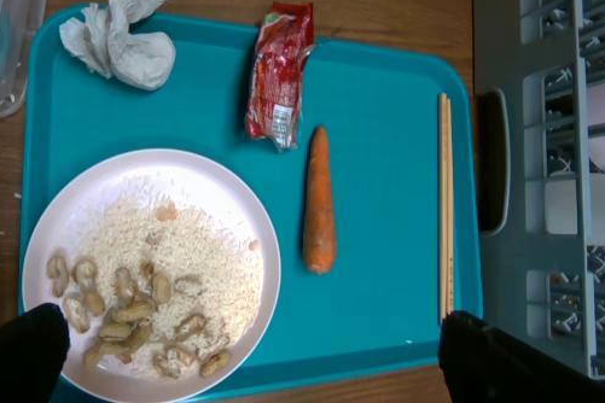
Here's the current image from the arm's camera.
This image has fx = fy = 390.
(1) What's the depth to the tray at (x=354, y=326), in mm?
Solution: Around 361 mm
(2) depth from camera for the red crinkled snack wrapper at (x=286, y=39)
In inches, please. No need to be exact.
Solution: Around 13 in
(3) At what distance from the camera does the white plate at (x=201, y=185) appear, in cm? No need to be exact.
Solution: Around 31 cm
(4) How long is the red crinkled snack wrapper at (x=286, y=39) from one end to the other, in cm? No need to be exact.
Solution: Around 12 cm
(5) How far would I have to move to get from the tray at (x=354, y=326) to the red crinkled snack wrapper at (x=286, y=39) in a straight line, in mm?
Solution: Around 265 mm
